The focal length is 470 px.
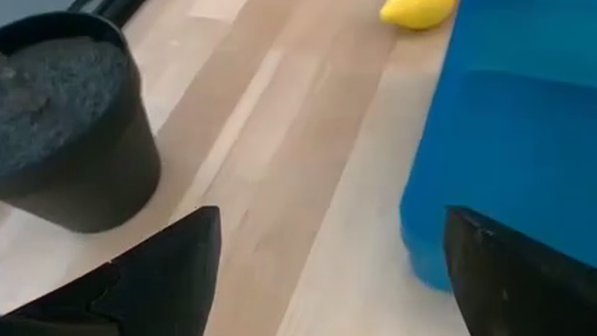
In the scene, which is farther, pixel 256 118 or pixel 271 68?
pixel 271 68

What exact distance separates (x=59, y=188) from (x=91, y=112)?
43 millimetres

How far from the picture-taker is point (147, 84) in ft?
1.21

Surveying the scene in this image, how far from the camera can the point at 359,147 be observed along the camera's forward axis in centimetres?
31.0

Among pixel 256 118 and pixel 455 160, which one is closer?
pixel 455 160

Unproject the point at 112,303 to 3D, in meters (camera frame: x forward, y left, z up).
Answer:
(0.061, 0.024, -0.018)

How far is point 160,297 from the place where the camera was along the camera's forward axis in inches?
2.77

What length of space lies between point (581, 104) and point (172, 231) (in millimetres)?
306

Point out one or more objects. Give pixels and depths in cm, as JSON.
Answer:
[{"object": "dark pot", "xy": [45, 115], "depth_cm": 25.0}]

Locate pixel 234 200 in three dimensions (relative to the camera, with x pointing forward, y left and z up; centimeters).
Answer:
(30.0, 4.1, -2.1)

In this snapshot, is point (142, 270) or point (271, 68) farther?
point (271, 68)

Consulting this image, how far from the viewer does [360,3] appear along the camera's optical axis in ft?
1.28

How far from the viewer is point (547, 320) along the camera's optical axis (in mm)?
71

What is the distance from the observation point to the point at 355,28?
375 millimetres

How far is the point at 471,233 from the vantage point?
0.09 m

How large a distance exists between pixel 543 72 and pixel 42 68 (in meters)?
0.32

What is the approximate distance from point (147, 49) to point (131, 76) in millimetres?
163

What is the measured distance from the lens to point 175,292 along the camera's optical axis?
7.6 centimetres
